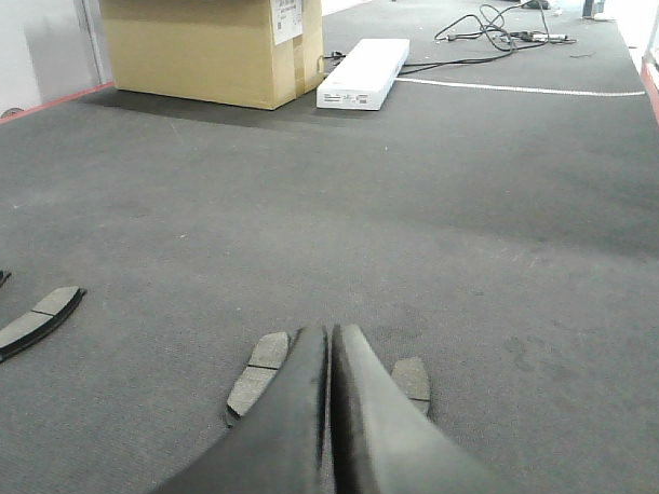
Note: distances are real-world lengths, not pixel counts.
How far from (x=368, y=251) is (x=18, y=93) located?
1.033m

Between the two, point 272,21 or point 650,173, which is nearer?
point 650,173

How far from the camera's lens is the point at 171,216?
28.92 inches

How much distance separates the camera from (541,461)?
1.284ft

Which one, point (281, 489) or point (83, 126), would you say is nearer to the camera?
point (281, 489)

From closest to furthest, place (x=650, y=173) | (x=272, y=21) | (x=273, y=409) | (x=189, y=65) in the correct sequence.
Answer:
1. (x=273, y=409)
2. (x=650, y=173)
3. (x=272, y=21)
4. (x=189, y=65)

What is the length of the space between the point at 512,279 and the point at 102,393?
422mm

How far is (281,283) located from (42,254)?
30.5 centimetres

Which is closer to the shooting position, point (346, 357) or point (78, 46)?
point (346, 357)

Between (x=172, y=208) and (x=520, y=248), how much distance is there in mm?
467

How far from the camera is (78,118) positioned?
1.140 m

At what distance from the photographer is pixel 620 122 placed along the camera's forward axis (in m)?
1.027

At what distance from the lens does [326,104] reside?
1.154m

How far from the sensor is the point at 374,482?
0.070 meters

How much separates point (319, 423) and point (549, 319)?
1.617 ft

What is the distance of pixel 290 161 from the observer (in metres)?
0.900

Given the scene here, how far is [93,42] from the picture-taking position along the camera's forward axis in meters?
1.363

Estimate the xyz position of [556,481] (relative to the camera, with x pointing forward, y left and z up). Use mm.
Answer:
(377, -157, -162)

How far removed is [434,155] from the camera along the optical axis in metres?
0.912

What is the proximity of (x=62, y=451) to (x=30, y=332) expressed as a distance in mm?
146

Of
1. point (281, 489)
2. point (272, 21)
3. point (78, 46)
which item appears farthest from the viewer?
point (78, 46)

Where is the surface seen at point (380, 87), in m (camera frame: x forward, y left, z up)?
(1.126, -0.109, 0.338)

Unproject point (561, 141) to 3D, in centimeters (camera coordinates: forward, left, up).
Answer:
(95.2, -41.2, 18.8)
